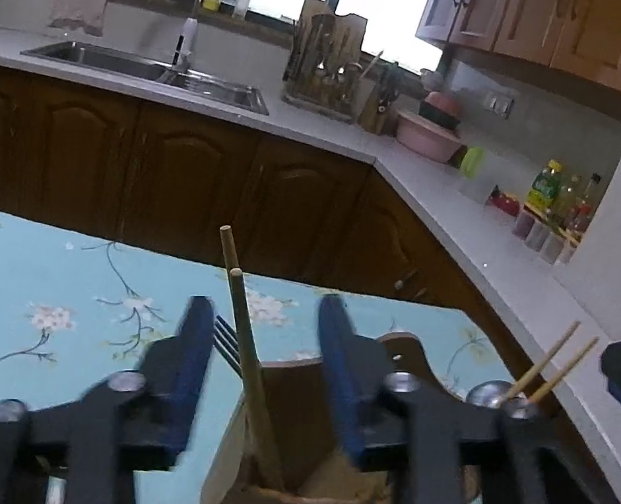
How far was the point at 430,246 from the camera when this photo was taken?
89.0 cm

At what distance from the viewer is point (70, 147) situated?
101.3 centimetres

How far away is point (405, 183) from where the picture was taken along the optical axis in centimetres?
108.3

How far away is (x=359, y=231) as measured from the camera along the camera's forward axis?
1.238m

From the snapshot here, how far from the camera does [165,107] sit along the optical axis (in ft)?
3.359

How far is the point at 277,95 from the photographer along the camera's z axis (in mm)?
1564

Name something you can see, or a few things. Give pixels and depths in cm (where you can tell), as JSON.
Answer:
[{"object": "knife rack", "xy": [327, 66], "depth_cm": 138.4}, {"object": "sink", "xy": [148, 70]}]

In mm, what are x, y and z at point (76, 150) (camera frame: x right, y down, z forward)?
(-679, -287, 1022)

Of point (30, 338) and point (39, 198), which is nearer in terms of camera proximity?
point (30, 338)

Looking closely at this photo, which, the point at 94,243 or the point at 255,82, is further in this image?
the point at 255,82

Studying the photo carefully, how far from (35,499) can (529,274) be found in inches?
37.06

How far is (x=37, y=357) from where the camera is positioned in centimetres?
29.1

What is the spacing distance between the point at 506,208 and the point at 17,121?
157.7 cm

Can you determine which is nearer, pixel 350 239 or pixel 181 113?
pixel 181 113

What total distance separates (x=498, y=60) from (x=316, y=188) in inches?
32.04

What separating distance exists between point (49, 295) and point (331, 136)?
1.029 metres

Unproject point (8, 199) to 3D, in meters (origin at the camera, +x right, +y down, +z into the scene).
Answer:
(-0.965, -0.144, 1.044)

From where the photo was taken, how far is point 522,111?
134.7 cm
